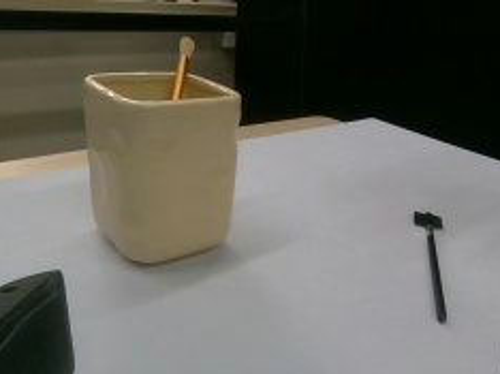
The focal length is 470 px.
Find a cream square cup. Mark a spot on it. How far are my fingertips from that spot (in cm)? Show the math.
Where the fingertips would meet: pixel (283, 286), depth ≈ 11.4 cm
Cream square cup: pixel (159, 142), depth ≈ 26.5 cm
Forward = object depth − fingertip depth = 26.5 − 11.4 = 15.1 cm
Right of the fingertips ≈ -5.8 cm
Down from the fingertips ≈ -7.3 cm
Distance = √(forward² + right² + down²) = √(15.1² + (-5.8)² + (-7.3)²) = 17.7 cm
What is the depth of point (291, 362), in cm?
25.0
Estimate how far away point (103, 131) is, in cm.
27.8
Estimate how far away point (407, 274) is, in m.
0.34
